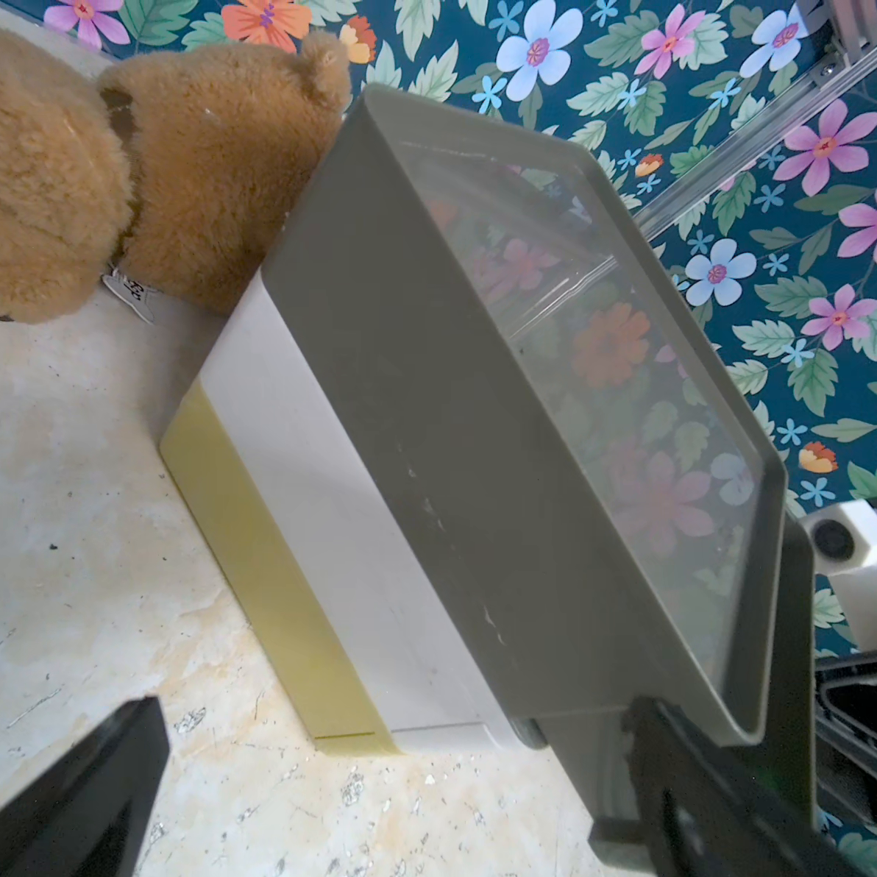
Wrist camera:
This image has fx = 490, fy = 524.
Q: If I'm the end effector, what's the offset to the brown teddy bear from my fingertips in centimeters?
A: 15 cm left, 9 cm up, 15 cm forward
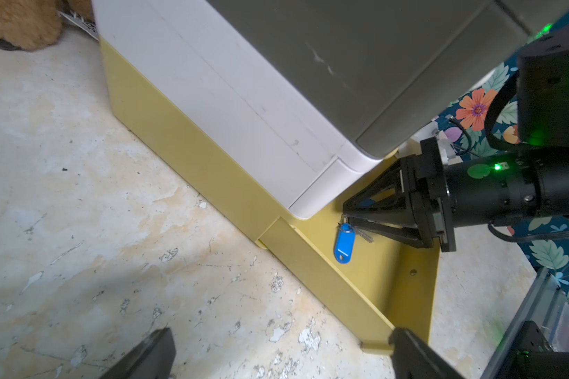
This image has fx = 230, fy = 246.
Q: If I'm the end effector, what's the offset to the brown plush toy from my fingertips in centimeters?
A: 22 cm left, 12 cm up, 16 cm forward
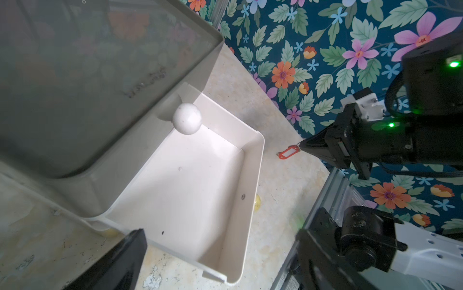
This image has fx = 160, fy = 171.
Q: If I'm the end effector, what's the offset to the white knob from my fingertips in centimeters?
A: 3 cm left, 4 cm up, 8 cm forward
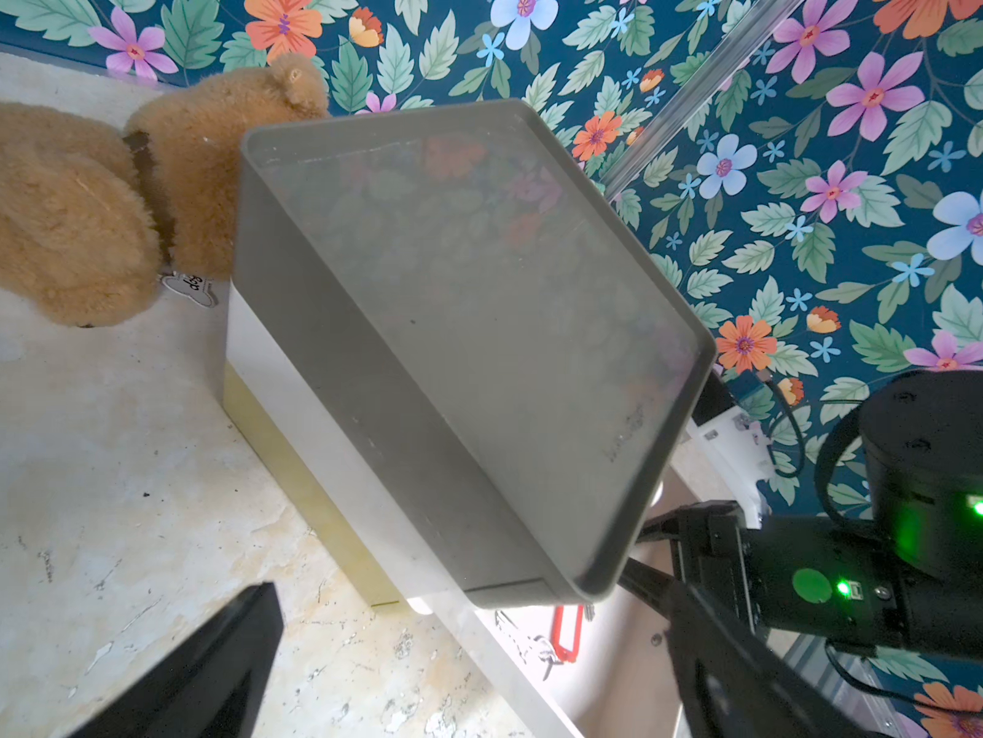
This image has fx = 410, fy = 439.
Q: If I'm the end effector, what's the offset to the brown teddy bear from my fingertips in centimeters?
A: 21 cm left, 7 cm up, 15 cm forward
